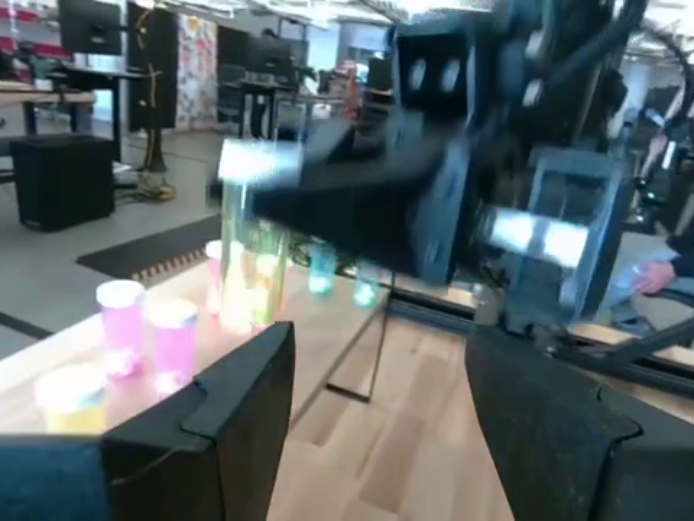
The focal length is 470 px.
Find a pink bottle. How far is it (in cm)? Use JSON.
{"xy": [120, 294], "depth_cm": 29.3}
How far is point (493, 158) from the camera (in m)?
0.18
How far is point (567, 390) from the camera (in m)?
0.07
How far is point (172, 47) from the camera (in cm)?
460.2
